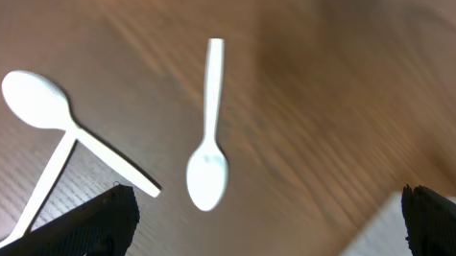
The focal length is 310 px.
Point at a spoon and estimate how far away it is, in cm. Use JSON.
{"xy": [205, 169], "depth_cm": 30.3}
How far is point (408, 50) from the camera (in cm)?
36.8
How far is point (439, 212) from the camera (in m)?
0.076
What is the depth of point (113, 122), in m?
0.291
